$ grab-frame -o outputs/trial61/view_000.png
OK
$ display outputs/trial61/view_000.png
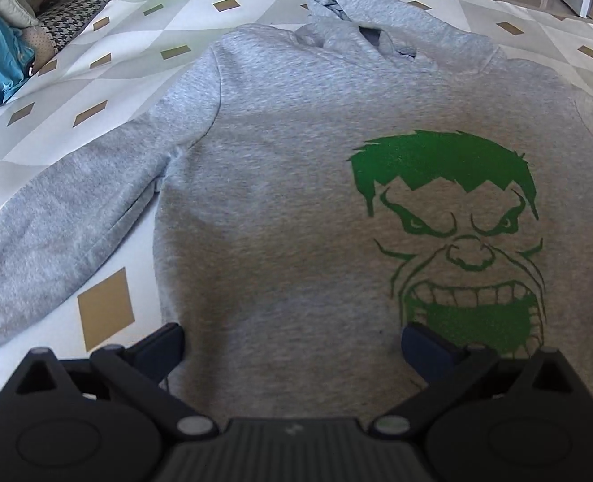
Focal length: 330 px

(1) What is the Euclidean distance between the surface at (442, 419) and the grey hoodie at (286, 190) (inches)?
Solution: Looks like 6.7 inches.
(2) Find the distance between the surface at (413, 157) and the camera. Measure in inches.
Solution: Looks like 8.3 inches.
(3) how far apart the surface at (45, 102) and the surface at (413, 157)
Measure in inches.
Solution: approx 19.0 inches
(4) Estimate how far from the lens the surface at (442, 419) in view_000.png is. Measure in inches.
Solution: About 2.2 inches from the camera.
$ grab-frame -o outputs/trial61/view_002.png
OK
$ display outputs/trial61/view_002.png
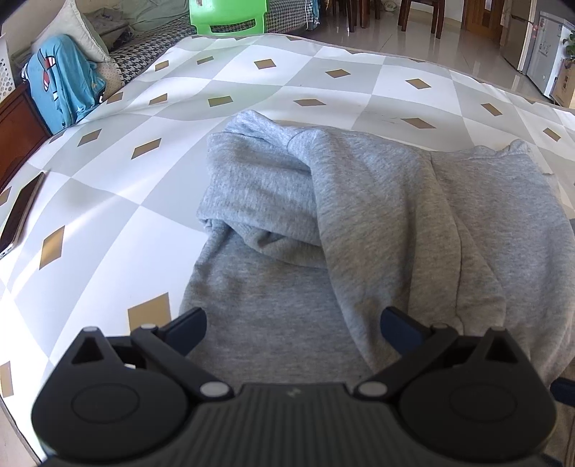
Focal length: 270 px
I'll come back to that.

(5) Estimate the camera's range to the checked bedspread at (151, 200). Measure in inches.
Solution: I'd estimate 9.9 inches.
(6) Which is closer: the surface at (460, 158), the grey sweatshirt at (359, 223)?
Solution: Should be the grey sweatshirt at (359, 223).
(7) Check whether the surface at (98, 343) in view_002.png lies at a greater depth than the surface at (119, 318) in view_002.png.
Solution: no
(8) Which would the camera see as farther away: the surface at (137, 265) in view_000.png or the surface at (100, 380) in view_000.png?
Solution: That's the surface at (137, 265) in view_000.png.
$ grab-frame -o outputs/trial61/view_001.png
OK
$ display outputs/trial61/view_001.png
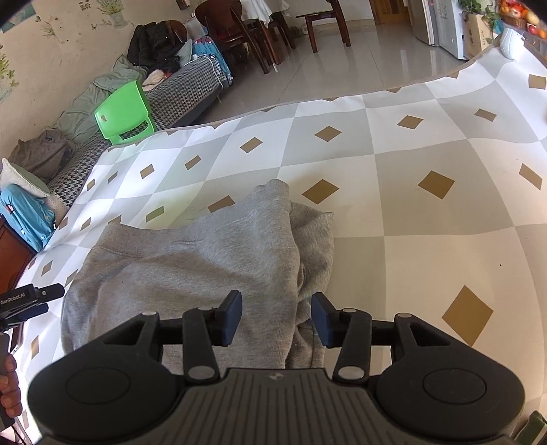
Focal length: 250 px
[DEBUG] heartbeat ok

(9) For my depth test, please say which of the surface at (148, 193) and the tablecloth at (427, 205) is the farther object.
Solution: The surface at (148, 193), I'd say.
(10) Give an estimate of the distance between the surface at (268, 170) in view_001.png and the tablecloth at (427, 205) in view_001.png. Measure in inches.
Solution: My estimate is 11.2 inches.
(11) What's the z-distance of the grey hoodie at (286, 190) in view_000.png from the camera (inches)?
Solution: Around 8.2 inches.
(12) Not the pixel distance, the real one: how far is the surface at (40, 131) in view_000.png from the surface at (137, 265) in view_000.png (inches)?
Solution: I get 10.8 inches.
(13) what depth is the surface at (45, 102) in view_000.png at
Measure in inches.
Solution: Roughly 13.8 inches from the viewpoint.
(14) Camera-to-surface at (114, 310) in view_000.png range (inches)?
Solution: About 7.3 inches.
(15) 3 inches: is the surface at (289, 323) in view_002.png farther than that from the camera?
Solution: yes
